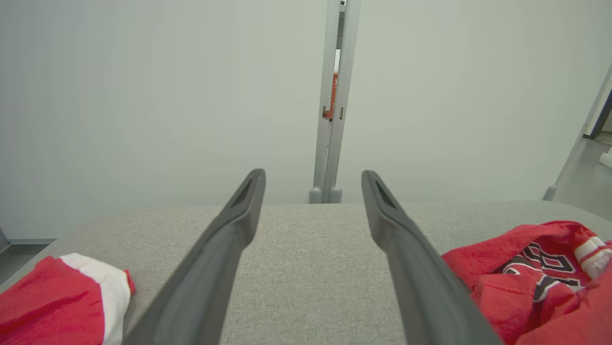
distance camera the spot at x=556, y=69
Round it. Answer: 72 cm
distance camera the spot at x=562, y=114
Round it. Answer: 79 cm
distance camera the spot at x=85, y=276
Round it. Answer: 22 cm
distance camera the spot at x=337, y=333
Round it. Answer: 22 cm
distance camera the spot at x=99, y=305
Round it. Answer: 20 cm
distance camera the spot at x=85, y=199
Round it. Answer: 66 cm
